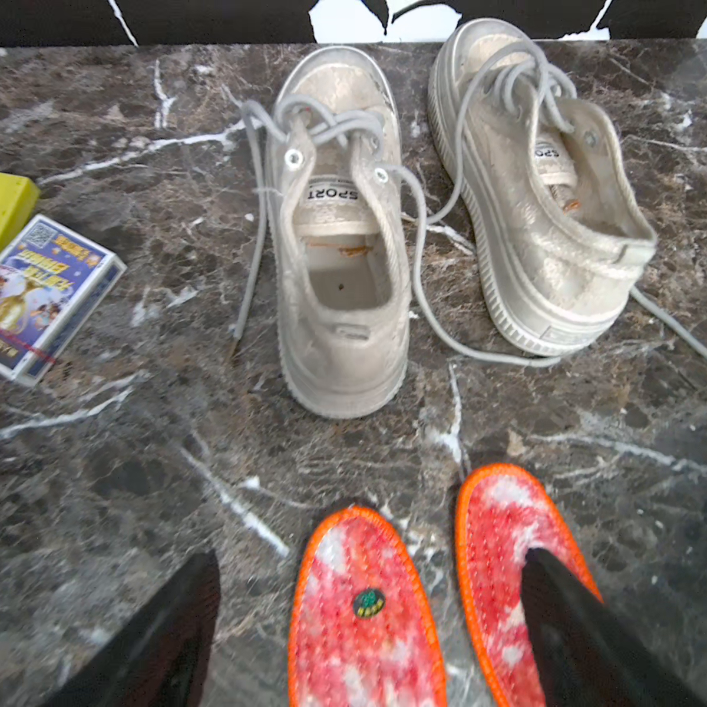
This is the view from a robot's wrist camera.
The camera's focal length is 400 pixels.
> Which one are the fingertips closer to: the beige sneakers or the card box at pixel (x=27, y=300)?
the beige sneakers
> tool tip to the plain insole at pixel (x=499, y=538), distance please
Round it. Don't use digits.
sixteen centimetres
> Along the direction of approach, how far does the logo insole at pixel (x=363, y=613) lie ahead of the tips? Round it. Don't use digits.
six centimetres
> how far should the hand go to the side and up or down to be in front of the logo insole at pixel (x=363, y=613)
Round it. Don't use digits.
left: zero centimetres and down: twelve centimetres
